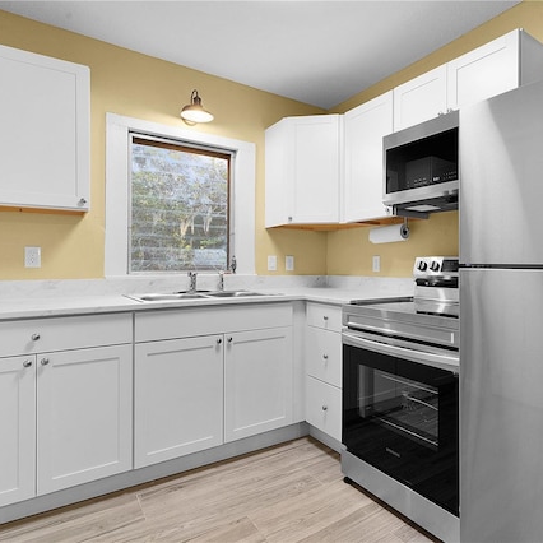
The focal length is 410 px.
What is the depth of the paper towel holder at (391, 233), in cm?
291.8
